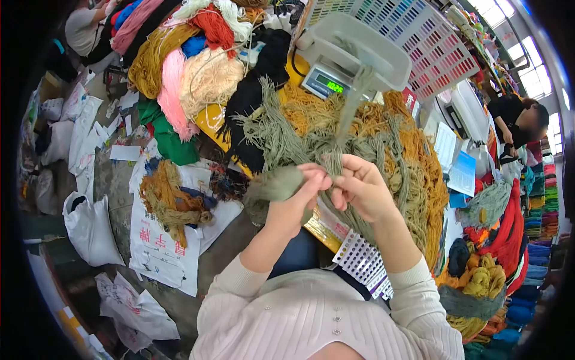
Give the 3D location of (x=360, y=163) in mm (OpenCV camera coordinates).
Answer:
(84, -17, 240)

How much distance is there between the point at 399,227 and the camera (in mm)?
236

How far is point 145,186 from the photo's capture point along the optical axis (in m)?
0.848

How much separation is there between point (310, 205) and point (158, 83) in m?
0.426

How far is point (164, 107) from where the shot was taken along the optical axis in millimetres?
368

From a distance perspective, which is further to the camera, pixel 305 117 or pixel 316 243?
pixel 316 243

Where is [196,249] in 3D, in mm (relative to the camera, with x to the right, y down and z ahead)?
(-576, 417, 873)

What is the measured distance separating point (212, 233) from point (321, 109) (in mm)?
867

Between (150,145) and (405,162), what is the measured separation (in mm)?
1317

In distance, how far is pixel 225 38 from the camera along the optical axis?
325mm

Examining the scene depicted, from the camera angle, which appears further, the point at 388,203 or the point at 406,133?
the point at 406,133

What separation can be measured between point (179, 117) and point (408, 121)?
0.637 meters

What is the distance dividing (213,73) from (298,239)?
476 millimetres

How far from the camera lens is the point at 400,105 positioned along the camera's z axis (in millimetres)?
454

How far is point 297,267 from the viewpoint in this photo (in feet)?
1.552

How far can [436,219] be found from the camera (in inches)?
17.89

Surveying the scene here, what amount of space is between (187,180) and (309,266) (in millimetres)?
809

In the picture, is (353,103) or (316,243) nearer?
(353,103)

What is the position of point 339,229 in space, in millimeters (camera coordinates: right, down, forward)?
(105, 137, 446)

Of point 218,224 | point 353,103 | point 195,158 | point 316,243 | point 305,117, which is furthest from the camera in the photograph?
point 218,224

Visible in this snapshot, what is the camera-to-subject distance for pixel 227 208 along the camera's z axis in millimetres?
943

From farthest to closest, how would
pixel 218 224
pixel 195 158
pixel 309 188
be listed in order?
pixel 218 224
pixel 195 158
pixel 309 188

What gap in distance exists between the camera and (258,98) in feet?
1.377
